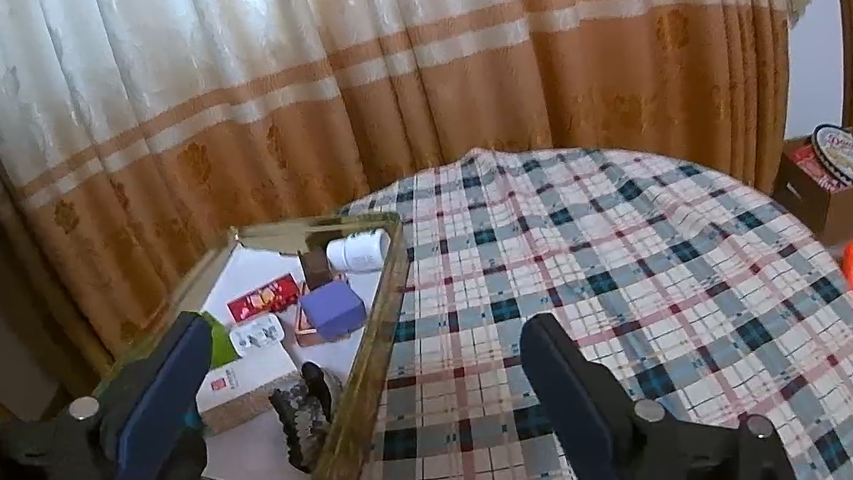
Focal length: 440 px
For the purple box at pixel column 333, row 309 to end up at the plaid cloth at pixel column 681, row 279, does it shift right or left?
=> Right
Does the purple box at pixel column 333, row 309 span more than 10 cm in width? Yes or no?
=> No
